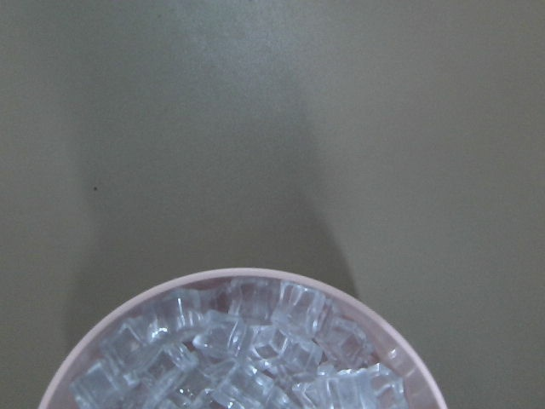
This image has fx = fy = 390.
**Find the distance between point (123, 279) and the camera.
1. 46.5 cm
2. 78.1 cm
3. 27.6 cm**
3

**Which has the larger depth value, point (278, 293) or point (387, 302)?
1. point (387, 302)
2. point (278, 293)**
1

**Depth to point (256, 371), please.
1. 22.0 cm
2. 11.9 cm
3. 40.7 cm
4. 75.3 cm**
1

